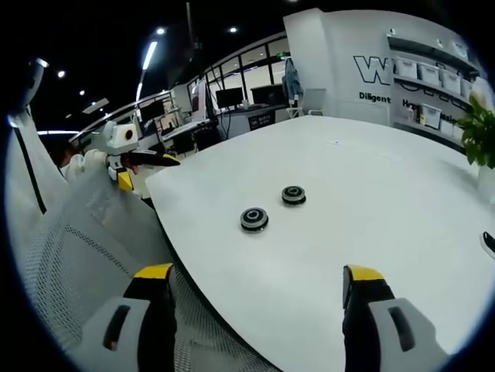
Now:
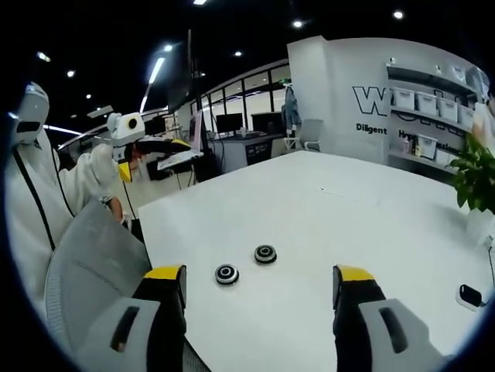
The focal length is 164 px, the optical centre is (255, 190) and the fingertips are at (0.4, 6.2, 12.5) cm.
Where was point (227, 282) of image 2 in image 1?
[255, 227]
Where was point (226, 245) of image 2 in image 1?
[247, 194]
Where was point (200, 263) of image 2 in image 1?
[221, 213]
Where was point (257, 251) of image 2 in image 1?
[285, 191]
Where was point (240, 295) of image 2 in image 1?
[269, 242]
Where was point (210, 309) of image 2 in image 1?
[239, 260]
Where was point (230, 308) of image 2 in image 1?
[257, 258]
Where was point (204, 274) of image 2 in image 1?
[228, 222]
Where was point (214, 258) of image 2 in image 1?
[237, 206]
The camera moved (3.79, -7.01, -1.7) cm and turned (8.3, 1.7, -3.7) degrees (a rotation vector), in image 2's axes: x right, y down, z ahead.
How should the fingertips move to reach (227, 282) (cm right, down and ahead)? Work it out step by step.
In image 1: (255, 227)
Lens distortion: too large to triangulate
Depth ≈ 24.9 cm
Right of the camera ≈ -4.7 cm
Down from the camera ≈ 15.8 cm
Offset = (right, down, depth) − fingertips = (-4.7, 15.8, 24.9) − (0.4, 6.2, 12.5) = (-5.1, 9.6, 12.4) cm
Is that point where the fingertips would close? no
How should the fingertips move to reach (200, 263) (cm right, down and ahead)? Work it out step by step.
In image 1: (221, 213)
Lens distortion: too large to triangulate
Depth ≈ 30.9 cm
Right of the camera ≈ -11.5 cm
Down from the camera ≈ 15.2 cm
Offset = (right, down, depth) − fingertips = (-11.5, 15.2, 30.9) − (0.4, 6.2, 12.5) = (-11.9, 9.0, 18.4) cm
Is that point where the fingertips would close? no
